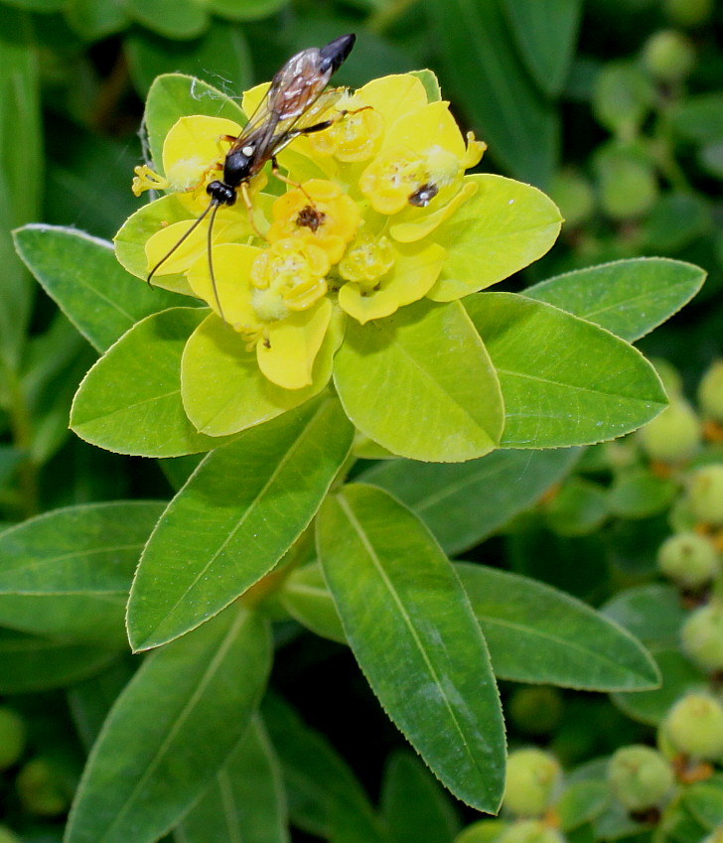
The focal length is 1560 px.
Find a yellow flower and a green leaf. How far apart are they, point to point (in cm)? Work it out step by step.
Yellow flower: pixel (316, 216), depth ≈ 10.2 cm
Green leaf: pixel (415, 638), depth ≈ 11.0 cm
Difference across the image ≈ 2.9 cm
Depth difference = 11.0 - 10.2 = 0.8 cm
Distance = √(difference across the image² + depth difference²) = √(2.9² + 0.8²) = 3.0 cm
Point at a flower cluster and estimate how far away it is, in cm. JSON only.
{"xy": [318, 220], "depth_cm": 10.2}
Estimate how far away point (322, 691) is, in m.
0.163
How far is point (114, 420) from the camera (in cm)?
10.4
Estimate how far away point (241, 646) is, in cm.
13.0
